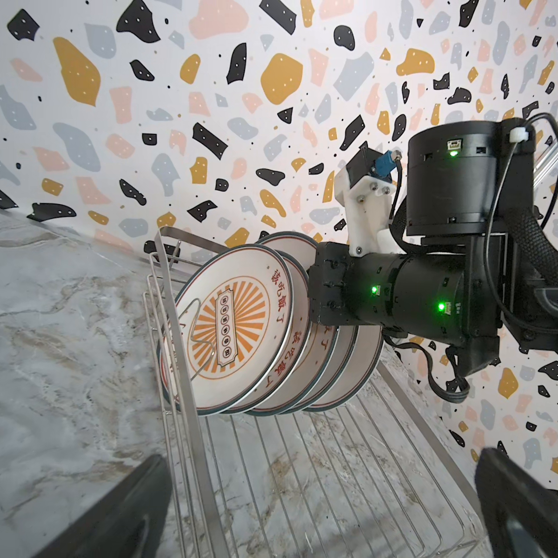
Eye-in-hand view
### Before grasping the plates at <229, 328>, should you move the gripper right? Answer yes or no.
no

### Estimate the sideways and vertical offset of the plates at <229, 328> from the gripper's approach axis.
Move the gripper 96 mm left and 92 mm down.

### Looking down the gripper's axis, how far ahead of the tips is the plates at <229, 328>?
The plates at <229, 328> is 222 mm ahead.

